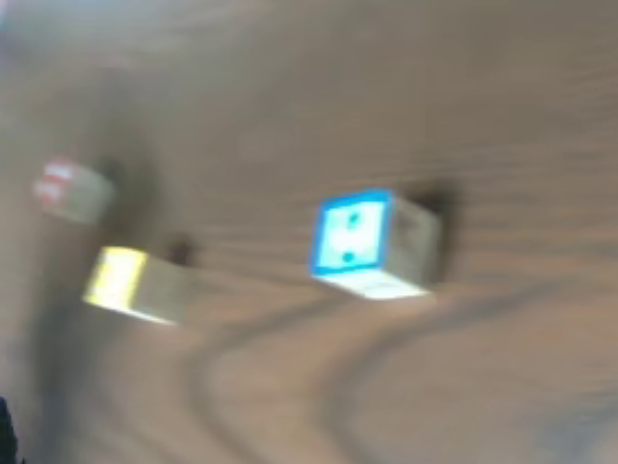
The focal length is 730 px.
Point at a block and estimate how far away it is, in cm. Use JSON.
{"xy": [377, 232], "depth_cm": 24.9}
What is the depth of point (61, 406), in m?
0.413
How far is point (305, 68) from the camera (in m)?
0.376
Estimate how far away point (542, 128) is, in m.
0.255
